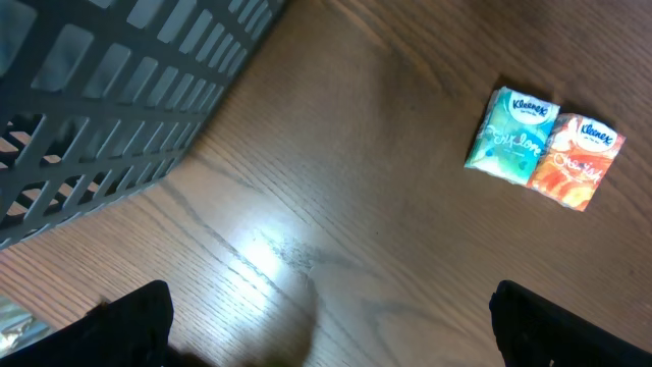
Work out the camera-relative left/right, up/down and forward/back move that takes the teal tissue pack at column 507, row 149 to the spot where the orange Kleenex pack at column 585, row 144 is. (Unit: millimetres) No need to be exact. Positive means right and down and forward. Return JSON.
=> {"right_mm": 64, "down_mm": -4, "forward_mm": -5}
Is the orange Kleenex pack at column 585, row 144 more than 110 millimetres wide? Return JSON.
=> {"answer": false}
Is the measured width of the teal tissue pack at column 507, row 149 below 110 millimetres? Return JSON.
=> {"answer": true}
